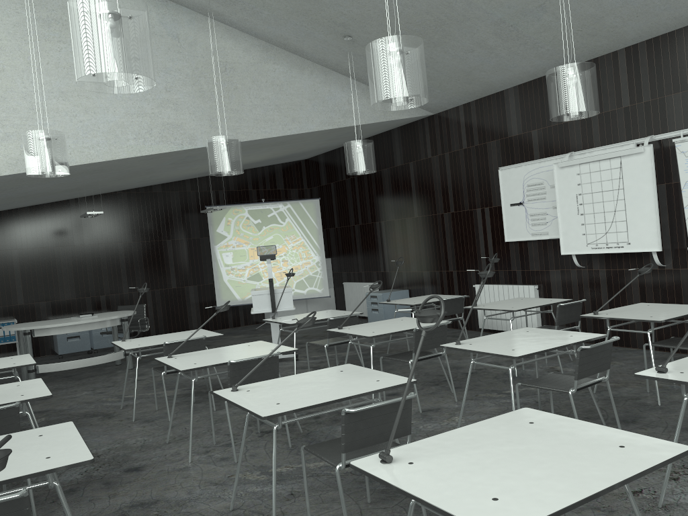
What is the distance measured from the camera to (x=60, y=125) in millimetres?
6230

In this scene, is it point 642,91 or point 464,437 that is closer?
point 464,437

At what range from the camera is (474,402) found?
4.99 metres

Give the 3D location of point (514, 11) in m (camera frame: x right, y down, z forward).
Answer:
(1.74, -2.52, 6.07)

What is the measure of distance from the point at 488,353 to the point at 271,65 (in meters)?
5.24

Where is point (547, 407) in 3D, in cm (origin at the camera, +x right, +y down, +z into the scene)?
(160, 118, 470)

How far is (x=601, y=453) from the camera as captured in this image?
1.96 m

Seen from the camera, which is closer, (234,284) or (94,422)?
(94,422)

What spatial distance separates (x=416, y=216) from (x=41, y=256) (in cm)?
610

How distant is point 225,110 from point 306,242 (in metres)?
3.91

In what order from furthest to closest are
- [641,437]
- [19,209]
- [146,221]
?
[146,221] > [19,209] > [641,437]

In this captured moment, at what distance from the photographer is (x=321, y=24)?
22.8ft

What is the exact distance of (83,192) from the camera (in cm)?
932

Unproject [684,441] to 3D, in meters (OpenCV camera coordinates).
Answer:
(2.15, 1.15, 3.76)

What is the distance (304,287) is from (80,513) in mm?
7377

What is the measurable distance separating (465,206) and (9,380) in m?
6.58

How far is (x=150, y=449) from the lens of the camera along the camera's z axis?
4.47 m

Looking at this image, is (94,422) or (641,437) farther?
(94,422)

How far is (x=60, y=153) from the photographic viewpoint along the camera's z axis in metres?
5.23

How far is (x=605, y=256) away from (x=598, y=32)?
7.94 feet

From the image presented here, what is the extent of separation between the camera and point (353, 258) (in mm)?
11210

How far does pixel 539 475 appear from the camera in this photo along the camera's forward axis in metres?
1.84

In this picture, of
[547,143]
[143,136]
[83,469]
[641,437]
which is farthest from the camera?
[547,143]
